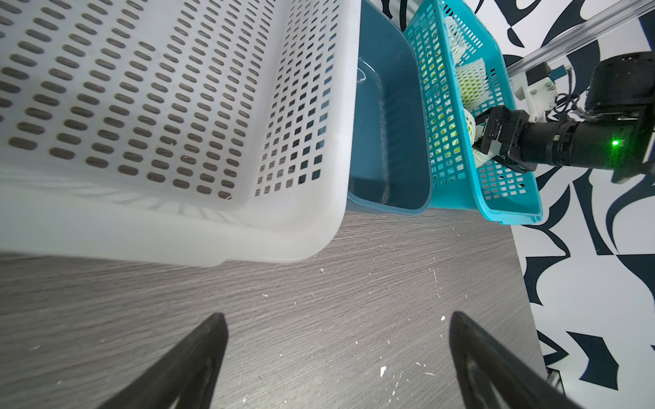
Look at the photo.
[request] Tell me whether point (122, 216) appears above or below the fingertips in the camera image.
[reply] Above.
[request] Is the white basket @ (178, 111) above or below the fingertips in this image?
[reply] Above.
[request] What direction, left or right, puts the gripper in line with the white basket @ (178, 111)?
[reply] Left.
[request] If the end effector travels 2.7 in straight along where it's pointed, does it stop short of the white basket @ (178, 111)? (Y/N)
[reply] Y.
